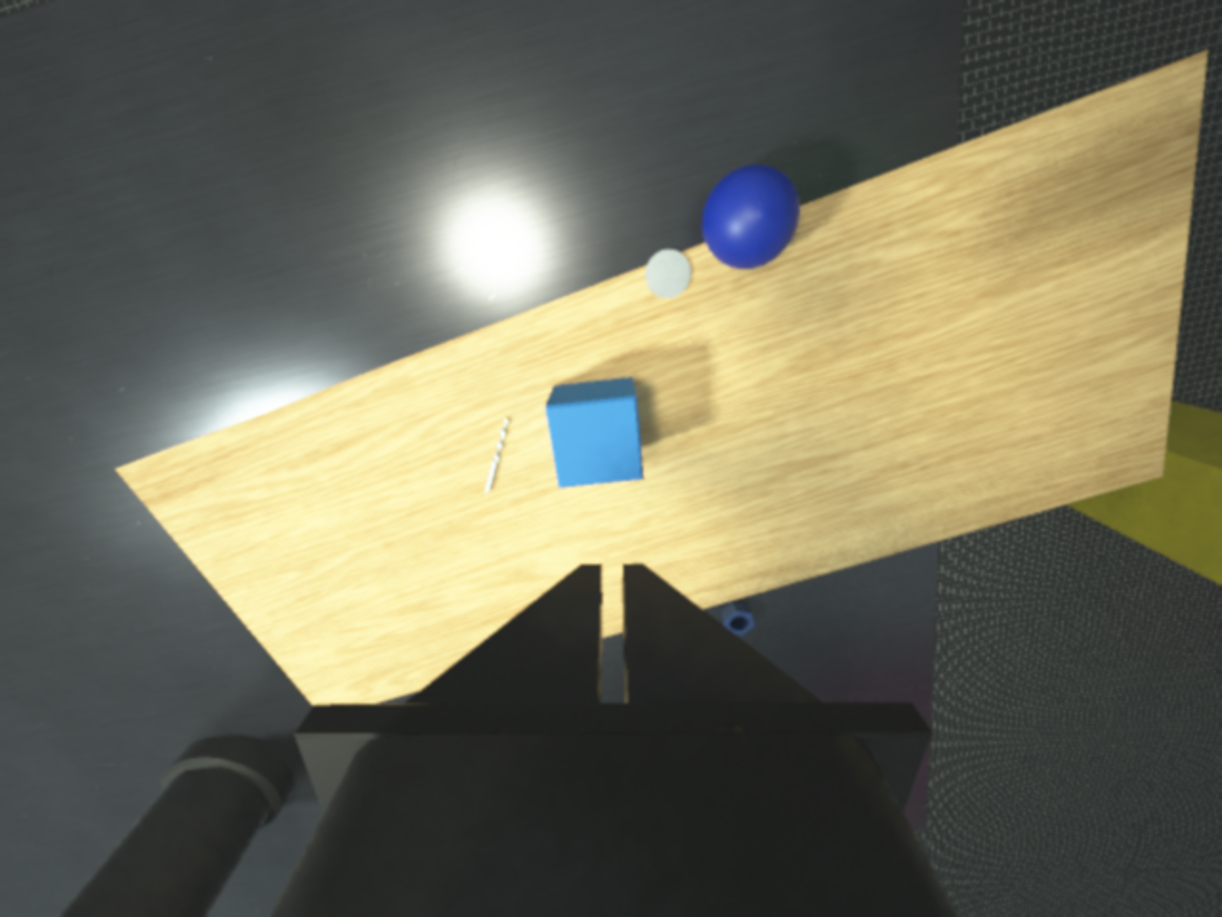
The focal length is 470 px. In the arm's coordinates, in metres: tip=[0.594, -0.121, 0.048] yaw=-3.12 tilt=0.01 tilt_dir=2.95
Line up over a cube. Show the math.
Cube: pixel (594, 432)
Going straight down, the gripper lands at: (608, 428)
Offset right in the image ≈ -0.007 m
Offset up in the image ≈ -0.002 m
Image right, in the arm's axes = (cos(yaw), sin(yaw)) = (cos(-3.12), sin(-3.12)) = (-1.000, -0.022)
Image up, in the arm's axes = (-sin(yaw), cos(yaw)) = (0.022, -1.000)
Move = offset right × image right + offset up × image up = -0.007 × (-1.000, -0.022) + (-0.002) × (0.022, -1.000) = (0.007, 0.002) m
New position = tip + move = (0.594, -0.121) + (0.007, 0.002) = (0.601, -0.119) m
Distance to move = √(0.007² + 0.002²) = 0.007 m
Lined up before the move (within 0.02 m)? 0.007 < 0.02, so yes
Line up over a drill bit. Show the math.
Drill bit: pixel (497, 457)
Going straight down, the gripper lands at: (608, 428)
Offset right in the image ≈ -0.067 m
Offset up in the image ≈ -0.033 m
Image right, in the arm's axes = (cos(yaw), sin(yaw)) = (cos(-3.12), sin(-3.12)) = (-1.000, -0.022)
Image up, in the arm's axes = (-sin(yaw), cos(yaw)) = (0.022, -1.000)
Move = offset right × image right + offset up × image up = -0.067 × (-1.000, -0.022) + (-0.033) × (0.022, -1.000) = (0.066, 0.034) m
New position = tip + move = (0.594, -0.121) + (0.066, 0.034) = (0.660, -0.087) m
Distance to move = √(0.066² + 0.034²) = 0.074 m
Lined up before the move (within 0.02 m)? 0.074 ≥ 0.02, so no
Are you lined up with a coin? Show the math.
Coin: pixel (667, 274)
Going straight down, the gripper lands at: (608, 428)
Offset right in the image ≈ 0.031 m
Offset up in the image ≈ 0.069 m
Image right, in the arm's axes = (cos(yaw), sin(yaw)) = (cos(-3.12), sin(-3.12)) = (-1.000, -0.022)
Image up, in the arm's axes = (-sin(yaw), cos(yaw)) = (0.022, -1.000)
Move = offset right × image right + offset up × image up = 0.031 × (-1.000, -0.022) + 0.069 × (0.022, -1.000) = (-0.029, -0.070) m
New position = tip + move = (0.594, -0.121) + (-0.029, -0.070) = (0.565, -0.191) m
Distance to move = √((-0.029)² + (-0.070)²) = 0.076 m
Lined up (within 0.02 m)? 0.076 ≥ 0.02, so no
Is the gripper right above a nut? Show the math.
Nut: pixel (736, 612)
Going straight down, the gripper lands at: (608, 428)
Offset right in the image ≈ 0.085 m
Offset up in the image ≈ -0.143 m
Image right, in the arm's axes = (cos(yaw), sin(yaw)) = (cos(-3.12), sin(-3.12)) = (-1.000, -0.022)
Image up, in the arm's axes = (-sin(yaw), cos(yaw)) = (0.022, -1.000)
Move = offset right × image right + offset up × image up = 0.085 × (-1.000, -0.022) + (-0.143) × (0.022, -1.000) = (-0.088, 0.141) m
New position = tip + move = (0.594, -0.121) + (-0.088, 0.141) = (0.506, 0.020) m
Distance to move = √((-0.088)² + 0.141²) = 0.166 m
Lined up (within 0.02 m)? 0.166 ≥ 0.02, so no
